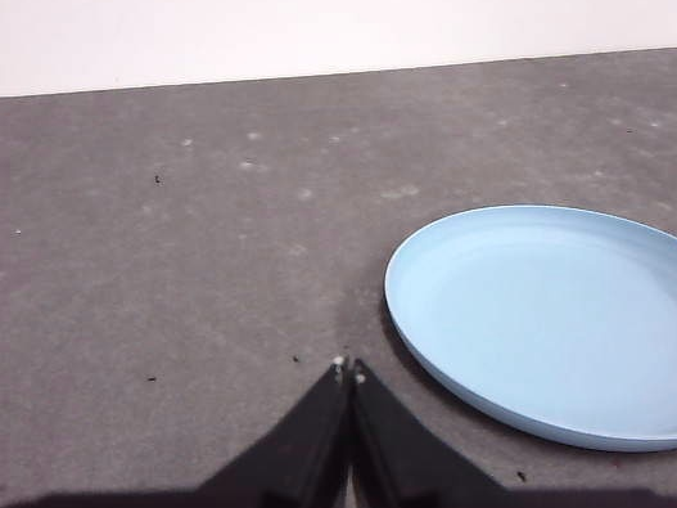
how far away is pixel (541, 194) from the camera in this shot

About 47.2 cm.

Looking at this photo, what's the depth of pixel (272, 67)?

Somewhere near 74.6 cm.

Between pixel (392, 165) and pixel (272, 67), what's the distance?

Roughly 30.4 cm.

